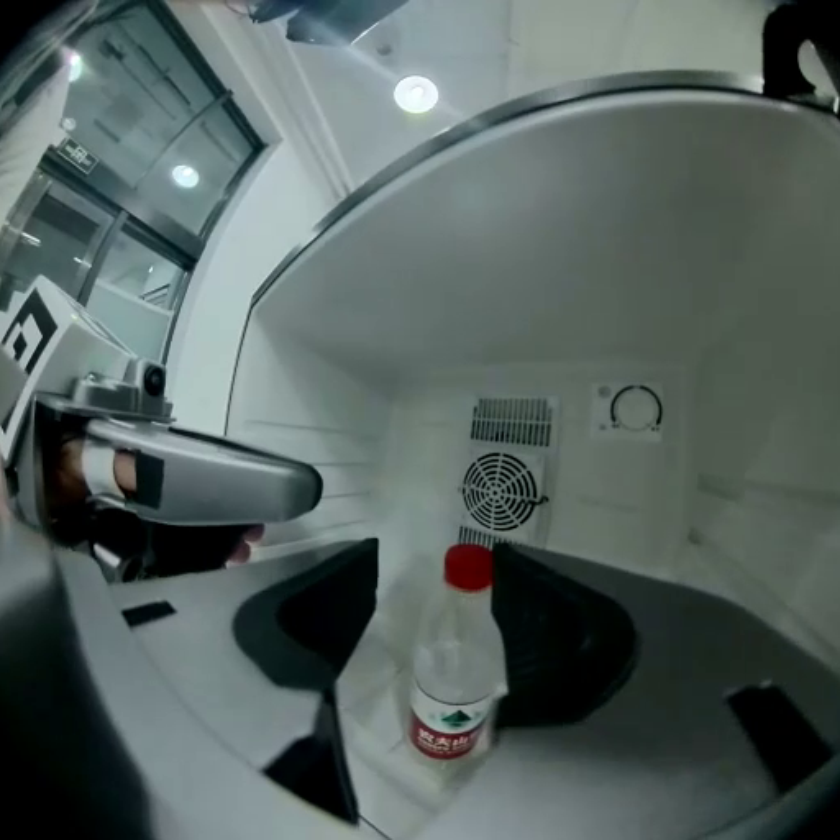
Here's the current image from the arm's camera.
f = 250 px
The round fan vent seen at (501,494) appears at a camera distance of 23.9 cm.
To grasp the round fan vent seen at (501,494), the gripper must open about 8.2 cm.
